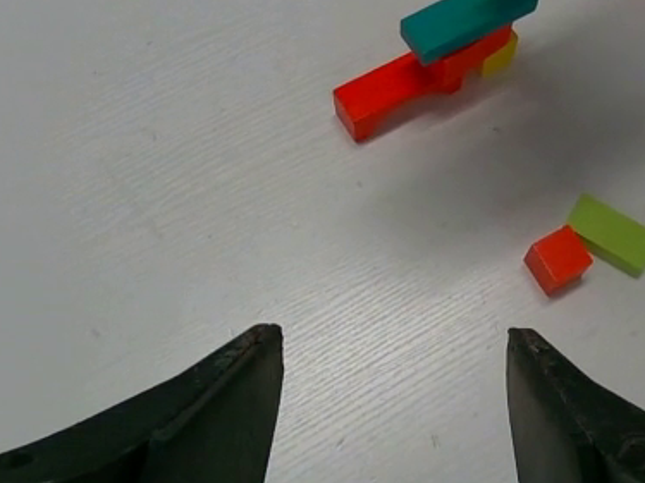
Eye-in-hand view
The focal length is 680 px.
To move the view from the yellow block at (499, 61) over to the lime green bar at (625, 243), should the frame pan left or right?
Right.

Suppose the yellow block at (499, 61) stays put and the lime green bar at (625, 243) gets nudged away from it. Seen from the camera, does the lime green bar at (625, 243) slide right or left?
Right.

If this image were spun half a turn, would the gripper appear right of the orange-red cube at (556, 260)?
Yes.

